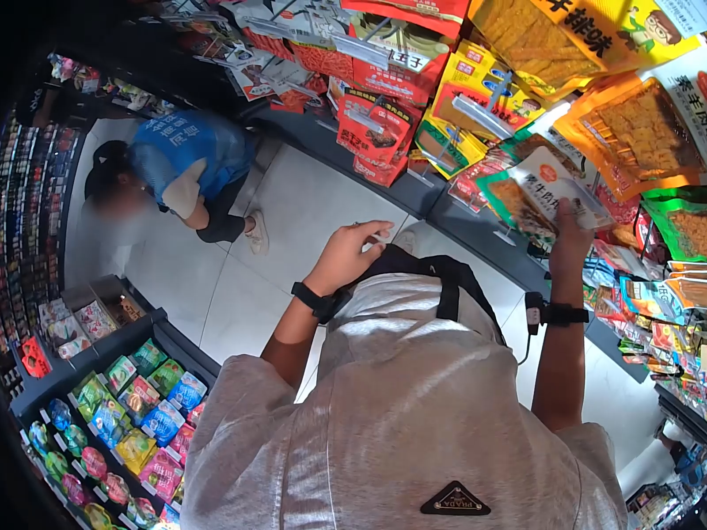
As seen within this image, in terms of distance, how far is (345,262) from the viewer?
40.7 centimetres

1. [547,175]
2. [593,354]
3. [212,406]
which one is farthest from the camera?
[593,354]

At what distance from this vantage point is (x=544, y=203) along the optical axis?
332 mm

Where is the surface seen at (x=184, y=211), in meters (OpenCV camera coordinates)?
(-0.615, -0.188, 0.826)

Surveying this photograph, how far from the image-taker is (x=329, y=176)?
1.401 metres

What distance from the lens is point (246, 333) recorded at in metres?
1.547

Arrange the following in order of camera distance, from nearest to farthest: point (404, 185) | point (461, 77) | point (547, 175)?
point (547, 175), point (461, 77), point (404, 185)

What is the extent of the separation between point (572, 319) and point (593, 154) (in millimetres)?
249

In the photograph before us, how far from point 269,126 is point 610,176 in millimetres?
1494

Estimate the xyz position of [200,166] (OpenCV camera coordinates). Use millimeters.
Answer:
(-563, -347, 819)

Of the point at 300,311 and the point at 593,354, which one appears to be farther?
the point at 593,354

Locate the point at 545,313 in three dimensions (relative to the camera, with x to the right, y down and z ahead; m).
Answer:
(0.303, 0.079, 0.350)

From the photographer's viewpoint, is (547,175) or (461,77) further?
(461,77)

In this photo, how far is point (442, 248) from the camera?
1.440 m

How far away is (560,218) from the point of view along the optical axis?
0.335 m

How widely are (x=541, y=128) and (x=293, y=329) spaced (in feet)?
1.710

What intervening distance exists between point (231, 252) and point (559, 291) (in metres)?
1.559

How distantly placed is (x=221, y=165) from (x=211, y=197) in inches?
5.39

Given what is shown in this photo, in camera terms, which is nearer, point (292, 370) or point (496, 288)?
point (292, 370)

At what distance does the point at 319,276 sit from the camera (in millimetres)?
408

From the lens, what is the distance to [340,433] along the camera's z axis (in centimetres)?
19.1

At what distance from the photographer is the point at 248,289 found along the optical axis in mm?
1504

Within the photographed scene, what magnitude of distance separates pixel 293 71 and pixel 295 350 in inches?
30.74
